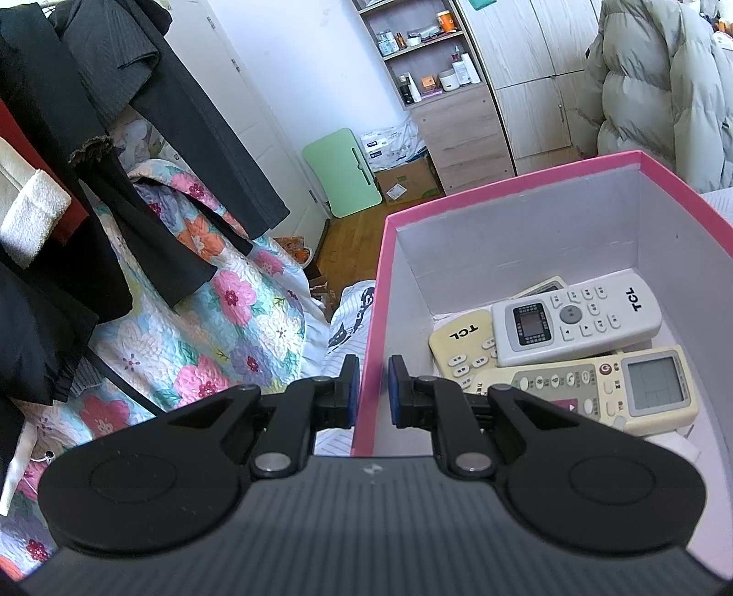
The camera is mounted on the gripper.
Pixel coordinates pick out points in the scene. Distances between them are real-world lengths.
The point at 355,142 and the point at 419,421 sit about 2.2m from each other.
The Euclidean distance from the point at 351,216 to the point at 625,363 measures 2.3m.
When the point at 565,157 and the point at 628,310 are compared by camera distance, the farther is the point at 565,157.
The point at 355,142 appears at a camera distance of 2.1m.
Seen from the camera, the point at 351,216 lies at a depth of 2.4m.
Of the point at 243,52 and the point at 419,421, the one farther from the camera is the point at 243,52.
